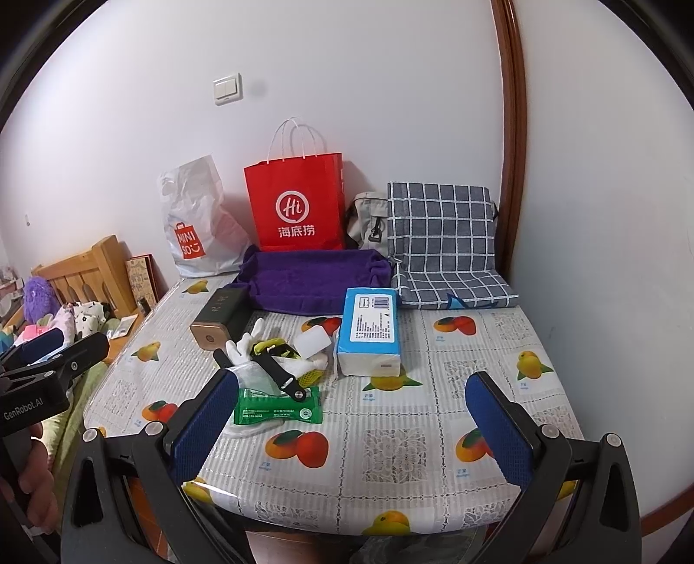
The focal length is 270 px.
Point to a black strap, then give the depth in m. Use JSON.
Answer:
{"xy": [279, 375], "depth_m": 0.356}

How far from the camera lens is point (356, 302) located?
45.6 cm

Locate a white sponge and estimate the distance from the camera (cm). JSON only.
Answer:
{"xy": [312, 342], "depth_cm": 38.3}

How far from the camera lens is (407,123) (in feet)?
1.972

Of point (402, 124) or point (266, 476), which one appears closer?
point (266, 476)

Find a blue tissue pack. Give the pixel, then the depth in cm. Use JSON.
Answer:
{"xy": [369, 329], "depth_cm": 40.1}

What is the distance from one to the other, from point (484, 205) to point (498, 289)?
0.215m

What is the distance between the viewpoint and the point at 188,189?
51.4 centimetres

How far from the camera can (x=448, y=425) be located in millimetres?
313

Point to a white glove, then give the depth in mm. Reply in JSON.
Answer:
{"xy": [244, 344], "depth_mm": 393}

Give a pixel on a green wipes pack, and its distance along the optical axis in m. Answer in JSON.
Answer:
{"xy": [279, 408], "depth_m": 0.336}

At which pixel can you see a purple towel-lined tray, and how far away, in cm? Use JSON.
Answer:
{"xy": [312, 282], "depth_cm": 61.9}

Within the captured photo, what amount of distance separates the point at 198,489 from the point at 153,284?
0.924 metres

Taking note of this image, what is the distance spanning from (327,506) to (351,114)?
2.650 ft

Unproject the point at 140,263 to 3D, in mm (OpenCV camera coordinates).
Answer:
(-848, -126, 820)

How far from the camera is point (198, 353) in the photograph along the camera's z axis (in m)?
0.446

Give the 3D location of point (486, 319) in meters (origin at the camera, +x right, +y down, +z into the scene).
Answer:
(0.266, 0.047, 0.483)

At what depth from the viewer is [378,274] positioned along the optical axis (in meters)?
0.569

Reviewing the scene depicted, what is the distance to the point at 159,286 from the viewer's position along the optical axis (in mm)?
917

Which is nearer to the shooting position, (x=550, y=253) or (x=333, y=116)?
(x=550, y=253)

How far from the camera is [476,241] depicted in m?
0.589

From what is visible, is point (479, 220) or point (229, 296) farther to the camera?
point (479, 220)

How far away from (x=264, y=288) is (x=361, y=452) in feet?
1.440
